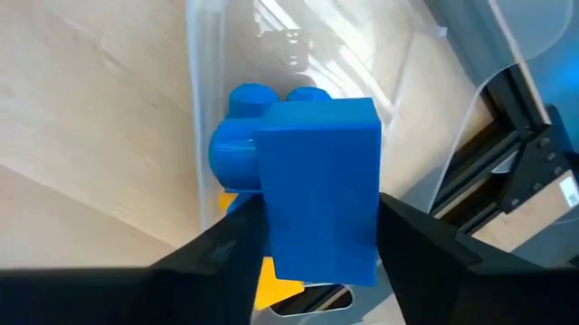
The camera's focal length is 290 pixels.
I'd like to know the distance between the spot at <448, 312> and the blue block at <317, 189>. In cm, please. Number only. 4.6
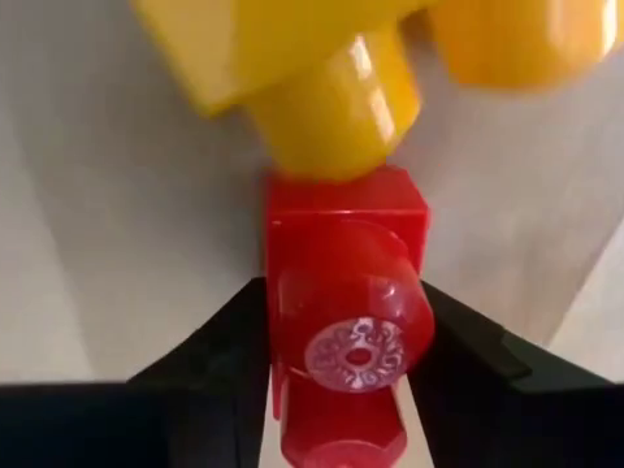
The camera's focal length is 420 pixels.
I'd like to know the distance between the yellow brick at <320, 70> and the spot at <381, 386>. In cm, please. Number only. 5.5
